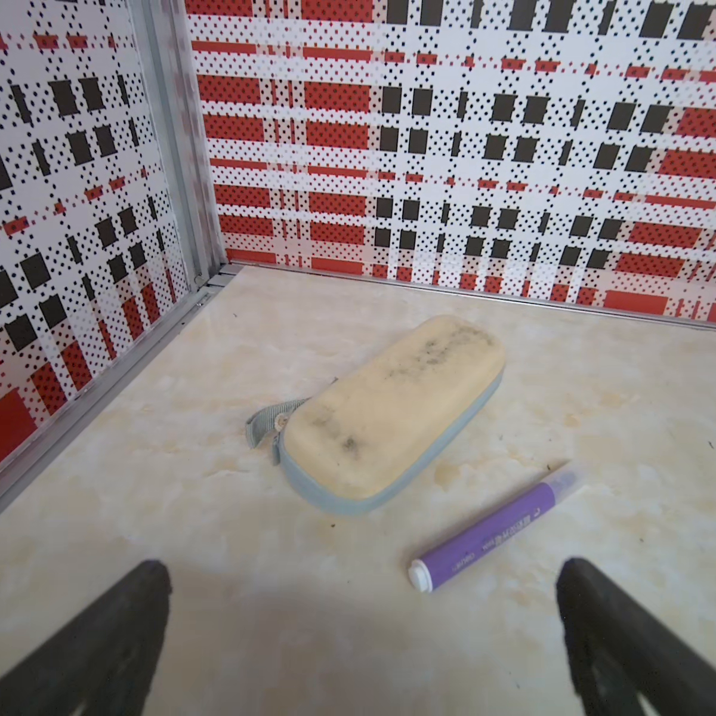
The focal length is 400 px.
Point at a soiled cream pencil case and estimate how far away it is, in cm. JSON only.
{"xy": [392, 408], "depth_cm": 23.9}
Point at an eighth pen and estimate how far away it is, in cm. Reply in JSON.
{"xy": [496, 532], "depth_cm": 22.0}
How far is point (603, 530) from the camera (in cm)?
23.2
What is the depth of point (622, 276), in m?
0.470
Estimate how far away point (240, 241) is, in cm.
51.9
